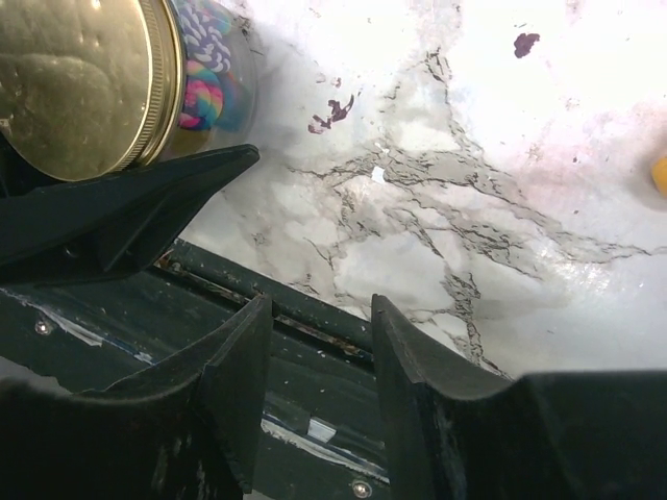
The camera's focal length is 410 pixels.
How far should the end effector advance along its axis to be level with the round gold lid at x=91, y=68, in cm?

4.8 cm from the fingertips.

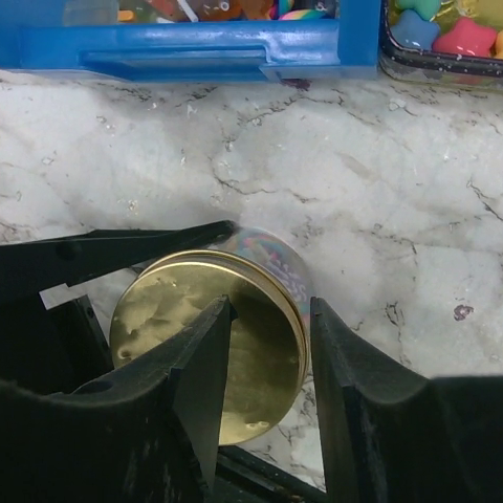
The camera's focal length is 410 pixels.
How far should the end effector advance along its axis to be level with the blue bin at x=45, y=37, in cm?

8.6 cm from the fingertips.

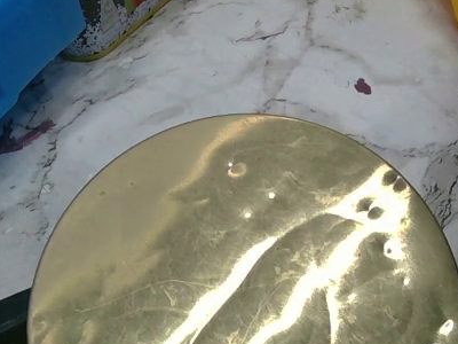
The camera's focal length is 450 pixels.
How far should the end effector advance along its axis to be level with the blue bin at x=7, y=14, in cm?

4.8 cm from the fingertips.

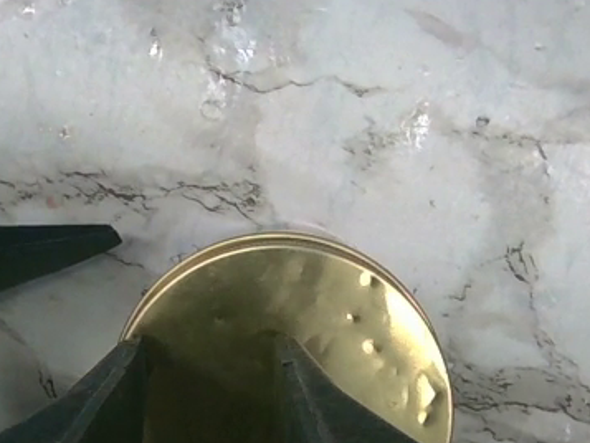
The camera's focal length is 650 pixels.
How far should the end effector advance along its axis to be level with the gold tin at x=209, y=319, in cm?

0.7 cm from the fingertips.

